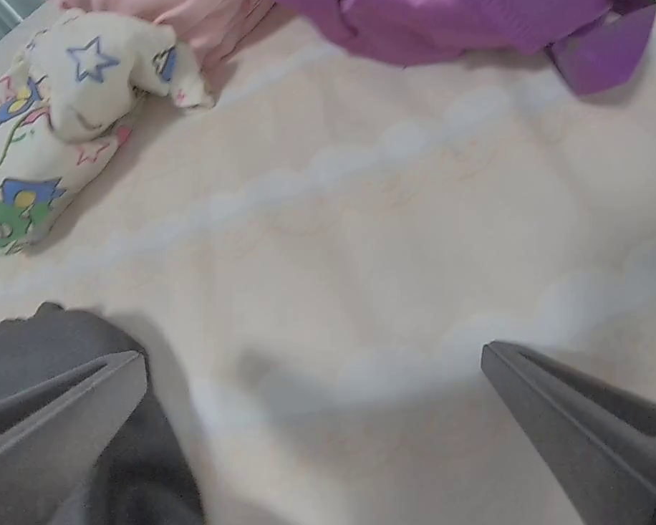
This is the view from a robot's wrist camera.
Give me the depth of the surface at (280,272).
13.0cm.
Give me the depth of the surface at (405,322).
10.9cm.
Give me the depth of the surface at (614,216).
9.6cm.
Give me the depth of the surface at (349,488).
9.7cm.
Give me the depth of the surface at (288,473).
10.4cm.
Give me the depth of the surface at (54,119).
14.6cm.
